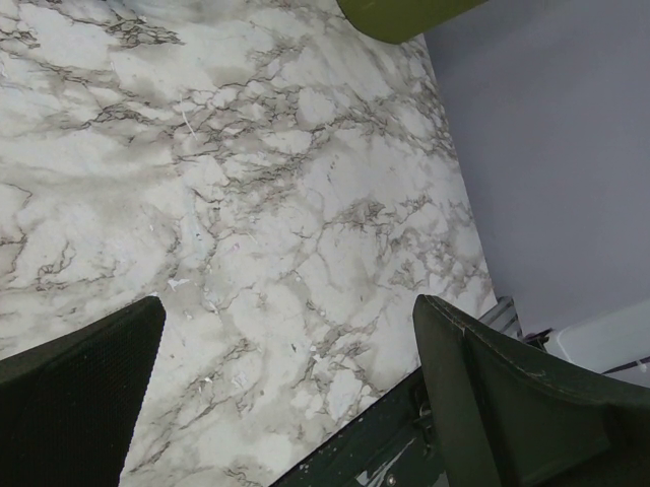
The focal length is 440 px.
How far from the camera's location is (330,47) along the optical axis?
0.560 meters

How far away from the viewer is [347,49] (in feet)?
1.942

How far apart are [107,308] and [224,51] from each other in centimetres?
26.5

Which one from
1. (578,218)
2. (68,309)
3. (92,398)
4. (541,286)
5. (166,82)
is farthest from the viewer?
(541,286)

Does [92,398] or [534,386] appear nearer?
[534,386]

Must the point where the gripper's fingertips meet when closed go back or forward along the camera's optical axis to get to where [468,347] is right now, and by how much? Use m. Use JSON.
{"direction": "back", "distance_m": 0.045}

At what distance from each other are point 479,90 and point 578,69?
6.09 inches

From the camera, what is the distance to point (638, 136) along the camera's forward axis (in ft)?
2.240

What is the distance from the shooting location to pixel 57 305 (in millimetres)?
258

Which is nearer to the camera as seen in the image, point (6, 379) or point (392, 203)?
point (6, 379)

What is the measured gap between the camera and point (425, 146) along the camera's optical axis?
712 mm

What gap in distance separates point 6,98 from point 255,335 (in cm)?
24.1

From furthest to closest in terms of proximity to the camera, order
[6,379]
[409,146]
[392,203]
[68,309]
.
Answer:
[409,146], [392,203], [68,309], [6,379]

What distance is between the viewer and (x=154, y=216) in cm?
32.1

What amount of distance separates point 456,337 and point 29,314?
0.245 m

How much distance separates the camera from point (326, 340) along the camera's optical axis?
43.6 centimetres

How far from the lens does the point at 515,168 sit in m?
0.793

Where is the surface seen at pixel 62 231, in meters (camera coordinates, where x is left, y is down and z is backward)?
(0.166, -0.007, -0.270)

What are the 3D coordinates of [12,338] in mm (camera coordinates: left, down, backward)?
(175, 53, -237)

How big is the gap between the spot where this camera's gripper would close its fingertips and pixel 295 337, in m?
0.264

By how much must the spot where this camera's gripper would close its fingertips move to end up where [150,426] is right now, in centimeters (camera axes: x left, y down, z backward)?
(10.3, 10.2, -13.7)

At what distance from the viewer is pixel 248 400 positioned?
1.147 feet

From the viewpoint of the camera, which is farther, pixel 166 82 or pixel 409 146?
pixel 409 146

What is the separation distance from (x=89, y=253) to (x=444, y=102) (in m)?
0.734

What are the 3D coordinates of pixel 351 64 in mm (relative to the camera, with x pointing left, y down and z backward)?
(-35, -239, -590)

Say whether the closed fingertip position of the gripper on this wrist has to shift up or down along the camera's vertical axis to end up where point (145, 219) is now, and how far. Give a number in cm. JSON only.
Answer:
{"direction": "up", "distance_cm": 3.8}

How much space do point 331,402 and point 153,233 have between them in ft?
0.762
